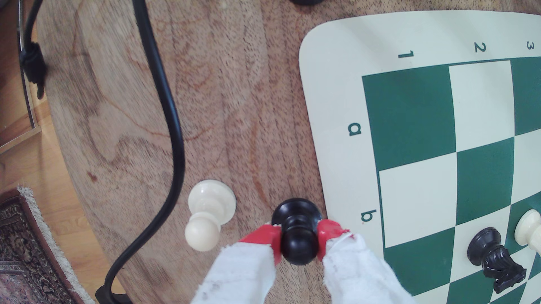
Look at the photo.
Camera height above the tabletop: 121 mm.
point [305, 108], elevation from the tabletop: 0 mm.
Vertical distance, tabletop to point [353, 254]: 42 mm.
